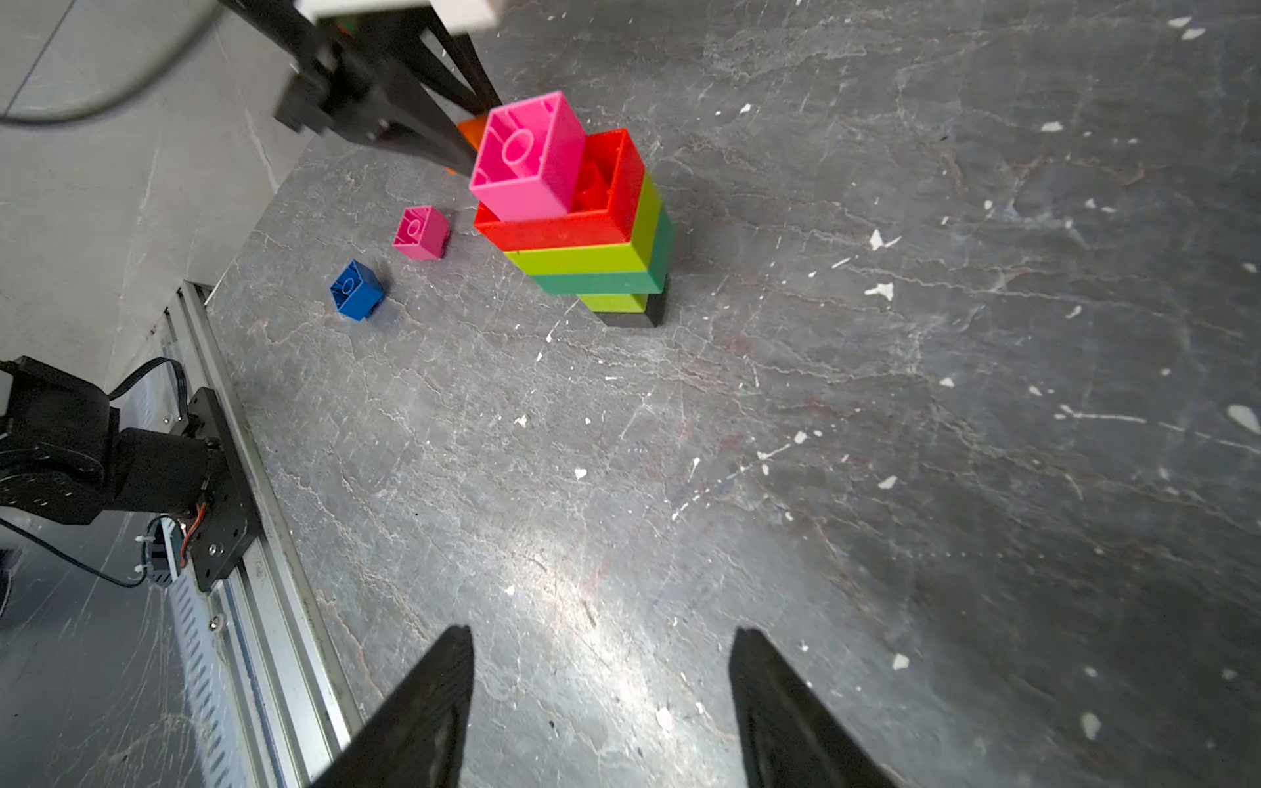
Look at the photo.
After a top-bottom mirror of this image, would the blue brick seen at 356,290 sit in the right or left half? left
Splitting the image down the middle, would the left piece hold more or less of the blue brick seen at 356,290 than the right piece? more
